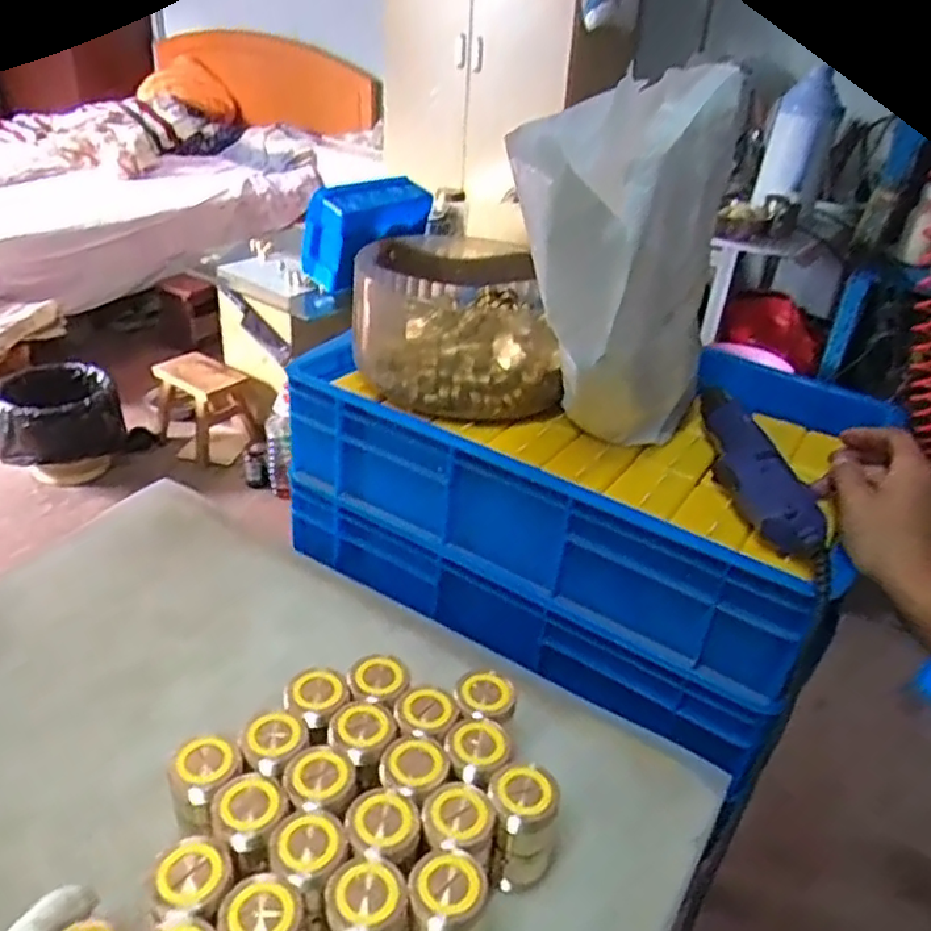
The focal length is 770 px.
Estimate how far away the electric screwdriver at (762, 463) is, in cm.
61.0
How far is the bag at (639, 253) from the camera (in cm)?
54.6
